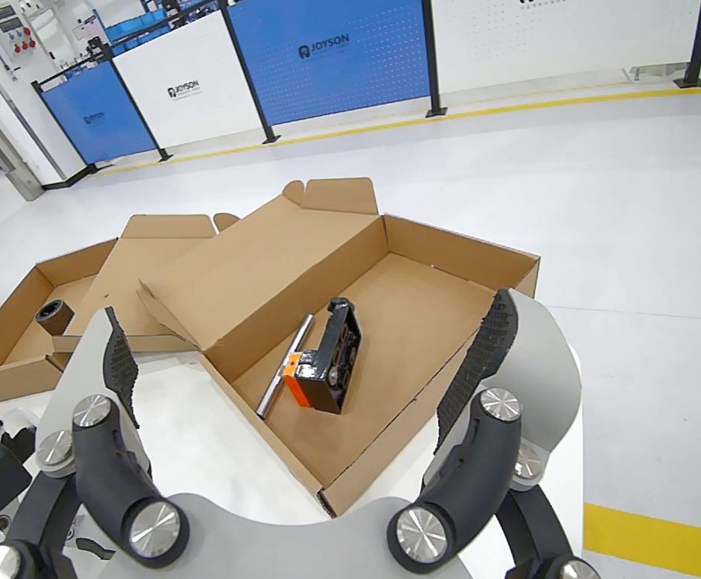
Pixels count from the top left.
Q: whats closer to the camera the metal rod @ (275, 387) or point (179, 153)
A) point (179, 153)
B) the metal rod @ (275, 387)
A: B) the metal rod @ (275, 387)
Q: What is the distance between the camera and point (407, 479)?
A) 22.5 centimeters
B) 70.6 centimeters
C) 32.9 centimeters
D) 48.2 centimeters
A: C) 32.9 centimeters
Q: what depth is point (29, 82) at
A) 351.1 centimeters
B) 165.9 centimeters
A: A) 351.1 centimeters
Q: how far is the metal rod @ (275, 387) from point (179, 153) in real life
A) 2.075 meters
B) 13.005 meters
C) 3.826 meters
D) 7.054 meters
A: C) 3.826 meters
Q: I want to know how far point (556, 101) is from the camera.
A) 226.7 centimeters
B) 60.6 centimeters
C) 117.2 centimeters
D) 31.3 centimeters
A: A) 226.7 centimeters
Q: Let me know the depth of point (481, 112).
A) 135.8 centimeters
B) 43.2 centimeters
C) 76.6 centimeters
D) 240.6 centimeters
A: D) 240.6 centimeters
